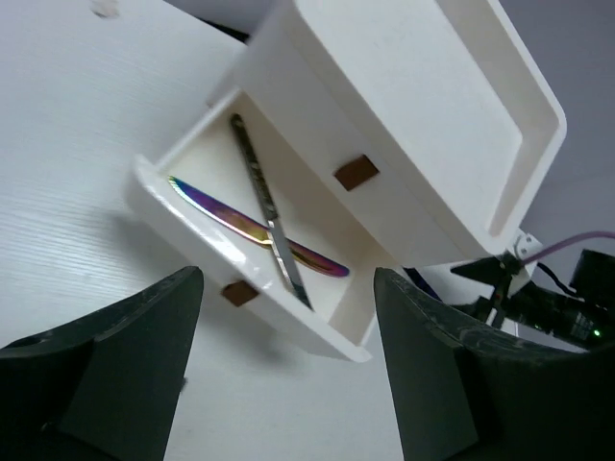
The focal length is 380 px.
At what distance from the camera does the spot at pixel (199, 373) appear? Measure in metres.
In this image, the depth of the spot at pixel (199, 373) is roughly 0.410 m.
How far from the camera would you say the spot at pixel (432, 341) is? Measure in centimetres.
Relative to the camera, the spot at pixel (432, 341) sits at a depth of 8.4 cm.
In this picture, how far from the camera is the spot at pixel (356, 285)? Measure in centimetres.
The distance from the camera to the spot at pixel (356, 285) is 42.5 cm.
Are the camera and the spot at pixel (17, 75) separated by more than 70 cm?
No.
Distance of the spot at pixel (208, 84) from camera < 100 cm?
Yes.
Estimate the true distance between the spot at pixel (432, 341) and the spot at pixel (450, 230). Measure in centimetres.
As the crow flies, the spot at pixel (432, 341) to the spot at pixel (450, 230) is 25.2 cm.
